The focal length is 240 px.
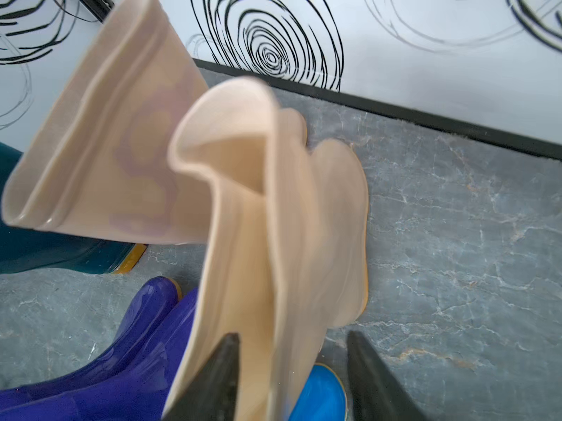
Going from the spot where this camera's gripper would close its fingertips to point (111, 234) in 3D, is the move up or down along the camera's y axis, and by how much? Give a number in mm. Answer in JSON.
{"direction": "up", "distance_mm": 33}

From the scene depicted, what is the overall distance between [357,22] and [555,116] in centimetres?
28.0

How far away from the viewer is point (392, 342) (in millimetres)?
294

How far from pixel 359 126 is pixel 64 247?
46.8cm

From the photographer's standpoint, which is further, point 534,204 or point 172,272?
point 172,272

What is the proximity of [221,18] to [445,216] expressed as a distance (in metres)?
0.50

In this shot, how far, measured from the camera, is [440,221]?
313 millimetres

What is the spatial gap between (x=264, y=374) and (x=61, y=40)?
2.538 feet

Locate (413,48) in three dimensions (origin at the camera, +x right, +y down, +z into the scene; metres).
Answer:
(0.180, -0.204, 0.309)

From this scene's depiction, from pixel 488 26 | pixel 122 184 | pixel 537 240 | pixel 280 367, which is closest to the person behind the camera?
pixel 280 367

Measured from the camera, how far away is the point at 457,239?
302mm

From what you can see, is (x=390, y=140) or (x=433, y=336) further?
(x=390, y=140)

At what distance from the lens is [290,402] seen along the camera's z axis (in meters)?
0.10

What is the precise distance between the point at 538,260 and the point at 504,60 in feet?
0.75

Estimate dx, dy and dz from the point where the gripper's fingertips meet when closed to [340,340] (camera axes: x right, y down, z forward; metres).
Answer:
(0.075, 0.112, 0.218)

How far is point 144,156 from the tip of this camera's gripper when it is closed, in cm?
17.0

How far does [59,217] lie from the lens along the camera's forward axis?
0.15 metres

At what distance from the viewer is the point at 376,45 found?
332mm

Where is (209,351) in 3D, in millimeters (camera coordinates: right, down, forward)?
(-25, 47, 86)

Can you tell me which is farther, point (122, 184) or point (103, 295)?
point (103, 295)

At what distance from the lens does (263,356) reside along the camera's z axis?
100 mm

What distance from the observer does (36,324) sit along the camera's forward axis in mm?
474

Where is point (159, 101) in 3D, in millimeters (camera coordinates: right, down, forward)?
(-93, -78, 186)

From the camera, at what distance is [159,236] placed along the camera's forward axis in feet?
0.71

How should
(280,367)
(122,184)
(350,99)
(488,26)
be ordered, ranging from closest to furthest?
(280,367) → (122,184) → (488,26) → (350,99)

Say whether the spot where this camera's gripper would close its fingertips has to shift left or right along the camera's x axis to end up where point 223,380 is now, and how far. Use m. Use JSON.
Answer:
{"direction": "left", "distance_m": 0.023}
